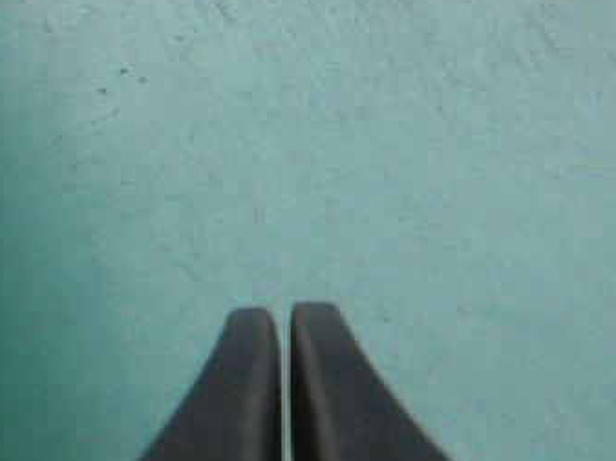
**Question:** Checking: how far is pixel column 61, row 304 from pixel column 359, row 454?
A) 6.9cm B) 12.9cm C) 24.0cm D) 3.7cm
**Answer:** C)

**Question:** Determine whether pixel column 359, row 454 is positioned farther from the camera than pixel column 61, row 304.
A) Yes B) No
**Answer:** B)

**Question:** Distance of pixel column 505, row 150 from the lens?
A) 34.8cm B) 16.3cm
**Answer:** A)

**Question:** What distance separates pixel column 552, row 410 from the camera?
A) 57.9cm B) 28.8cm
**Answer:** B)

